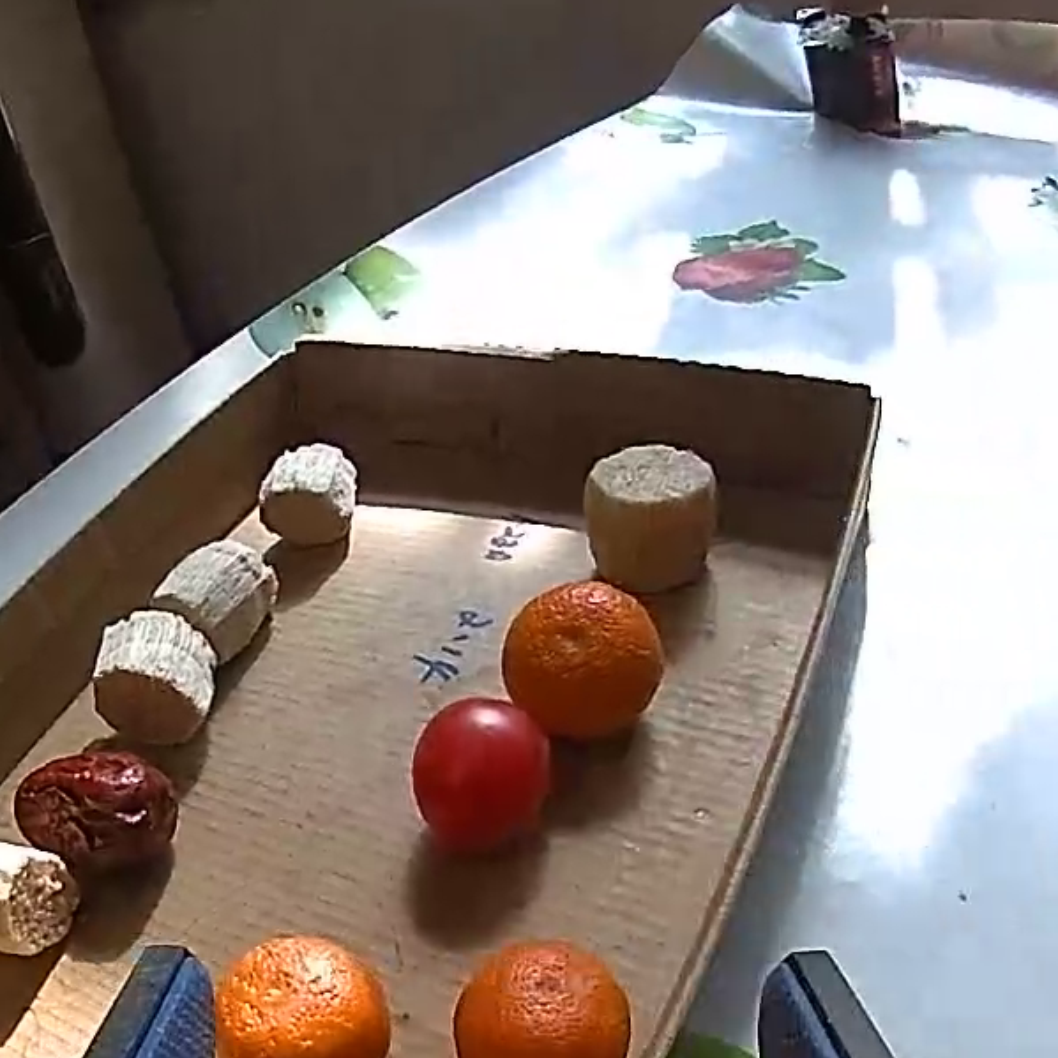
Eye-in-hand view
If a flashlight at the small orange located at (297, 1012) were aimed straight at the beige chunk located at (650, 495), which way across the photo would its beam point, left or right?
right
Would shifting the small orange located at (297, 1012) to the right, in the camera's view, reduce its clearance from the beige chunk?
yes
